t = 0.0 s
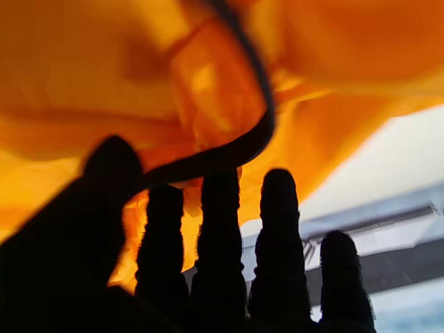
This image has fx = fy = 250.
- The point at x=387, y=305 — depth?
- About 0.391 m
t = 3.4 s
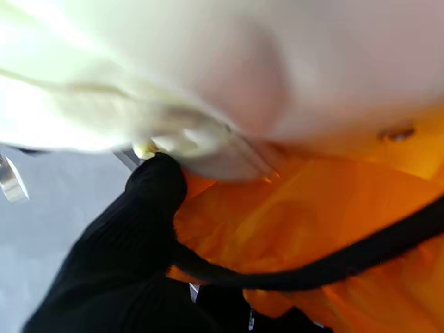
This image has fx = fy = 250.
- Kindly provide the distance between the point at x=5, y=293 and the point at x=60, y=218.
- About 0.198 m
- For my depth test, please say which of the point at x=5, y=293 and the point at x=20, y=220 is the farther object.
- The point at x=20, y=220
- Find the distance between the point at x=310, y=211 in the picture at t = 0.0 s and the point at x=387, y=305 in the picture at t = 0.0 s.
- About 0.195 m
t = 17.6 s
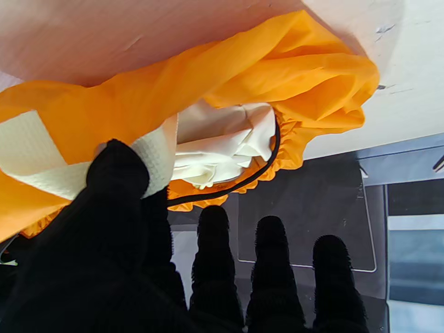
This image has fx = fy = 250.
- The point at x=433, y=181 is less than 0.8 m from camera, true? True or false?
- True
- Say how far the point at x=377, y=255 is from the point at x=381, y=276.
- About 0.039 m
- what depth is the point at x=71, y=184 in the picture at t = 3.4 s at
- About 0.719 m
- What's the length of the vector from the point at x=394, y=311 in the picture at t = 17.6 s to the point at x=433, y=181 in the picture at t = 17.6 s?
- About 0.254 m
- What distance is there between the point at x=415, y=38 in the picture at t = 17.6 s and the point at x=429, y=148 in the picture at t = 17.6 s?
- About 0.334 m
